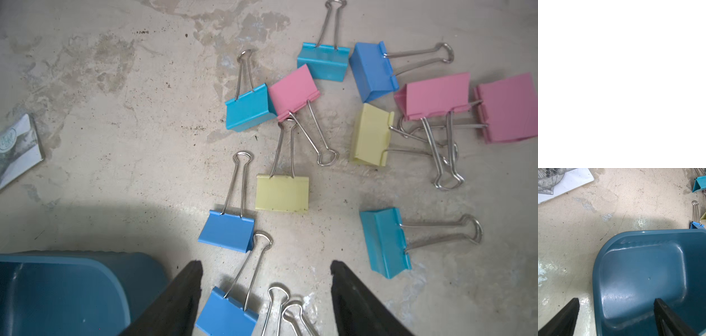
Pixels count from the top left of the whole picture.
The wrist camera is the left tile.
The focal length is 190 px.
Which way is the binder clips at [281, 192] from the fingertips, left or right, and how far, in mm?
14 to the right
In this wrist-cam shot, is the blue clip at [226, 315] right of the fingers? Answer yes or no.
no
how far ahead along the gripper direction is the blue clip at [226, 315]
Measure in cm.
3.8
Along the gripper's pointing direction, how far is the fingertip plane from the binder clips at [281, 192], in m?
0.090
